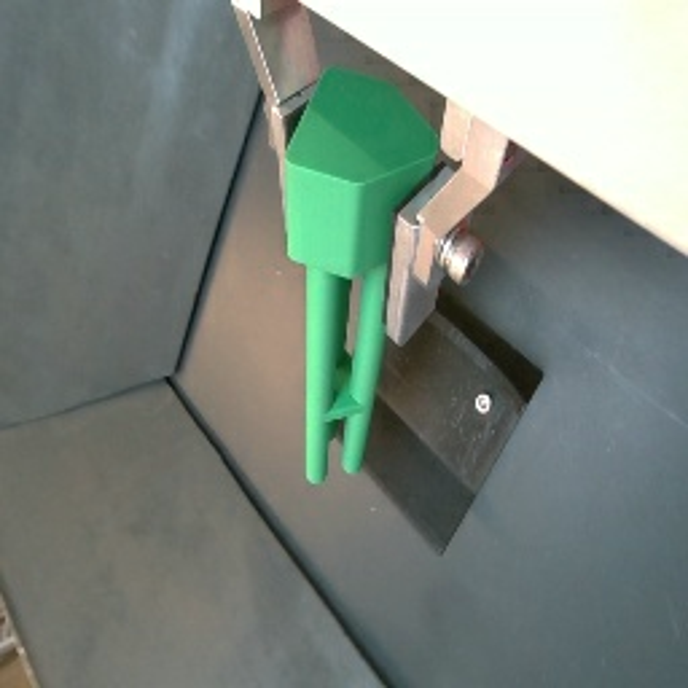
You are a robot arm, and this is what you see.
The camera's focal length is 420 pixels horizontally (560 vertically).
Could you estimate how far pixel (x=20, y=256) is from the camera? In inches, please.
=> about 15.3 in
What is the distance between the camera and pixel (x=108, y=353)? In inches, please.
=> about 17.1 in
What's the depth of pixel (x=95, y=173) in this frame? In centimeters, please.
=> about 37.0 cm
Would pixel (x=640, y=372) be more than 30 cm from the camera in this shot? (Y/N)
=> N
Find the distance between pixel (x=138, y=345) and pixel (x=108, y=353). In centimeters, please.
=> about 3.2 cm
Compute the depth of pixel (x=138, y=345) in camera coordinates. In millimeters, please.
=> about 435 mm
